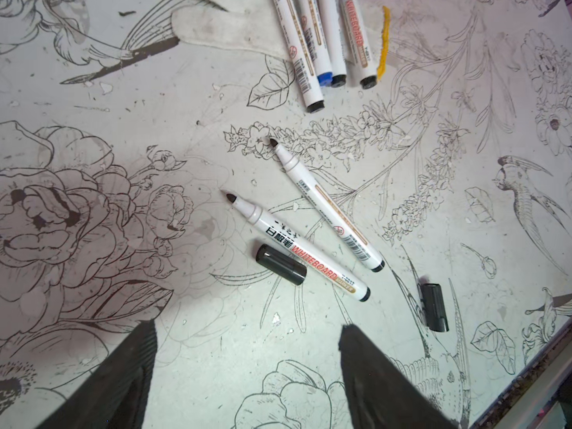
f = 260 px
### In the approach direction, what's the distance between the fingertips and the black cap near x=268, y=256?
0.075m

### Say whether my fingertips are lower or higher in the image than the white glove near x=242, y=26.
Lower

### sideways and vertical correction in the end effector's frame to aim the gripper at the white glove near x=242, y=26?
Left by 0.005m, up by 0.101m

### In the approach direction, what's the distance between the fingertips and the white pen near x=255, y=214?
0.087m

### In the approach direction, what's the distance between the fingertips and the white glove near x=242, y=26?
0.168m

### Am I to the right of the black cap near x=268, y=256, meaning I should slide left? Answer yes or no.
No

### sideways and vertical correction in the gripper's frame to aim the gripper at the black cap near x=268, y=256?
Right by 0.012m, down by 0.029m

